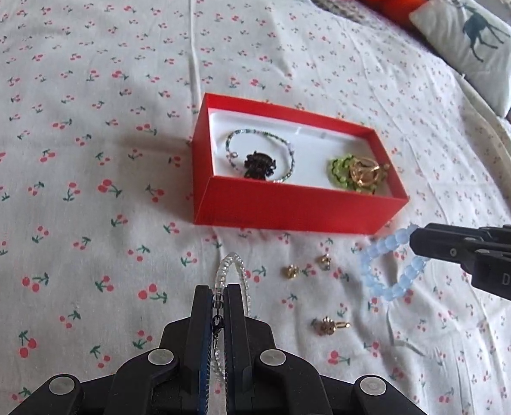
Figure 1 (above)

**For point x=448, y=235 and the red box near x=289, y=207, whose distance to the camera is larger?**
The red box near x=289, y=207.

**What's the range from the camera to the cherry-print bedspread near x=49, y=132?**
Approximately 0.230 m.

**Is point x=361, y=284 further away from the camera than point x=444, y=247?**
Yes.

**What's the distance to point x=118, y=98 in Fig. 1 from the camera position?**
Approximately 0.280 m.

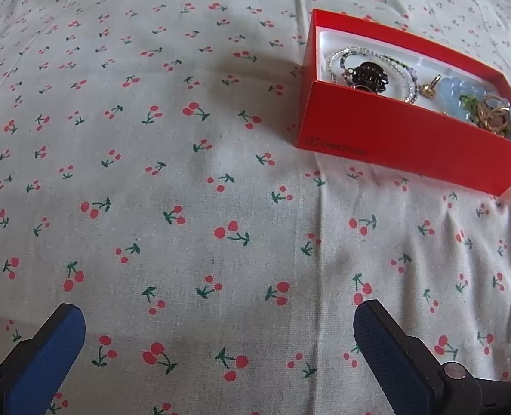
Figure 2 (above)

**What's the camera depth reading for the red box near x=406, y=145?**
Approximately 0.173 m.

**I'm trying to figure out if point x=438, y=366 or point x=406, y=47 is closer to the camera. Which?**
Point x=438, y=366.

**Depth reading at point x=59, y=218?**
Approximately 0.164 m.

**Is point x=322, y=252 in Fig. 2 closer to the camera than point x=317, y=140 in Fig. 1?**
Yes.

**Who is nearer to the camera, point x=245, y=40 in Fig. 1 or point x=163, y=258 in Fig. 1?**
Point x=163, y=258 in Fig. 1.

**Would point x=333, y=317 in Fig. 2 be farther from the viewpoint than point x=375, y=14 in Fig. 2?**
No.

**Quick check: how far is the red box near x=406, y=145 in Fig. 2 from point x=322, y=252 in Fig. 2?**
Approximately 0.082 m.

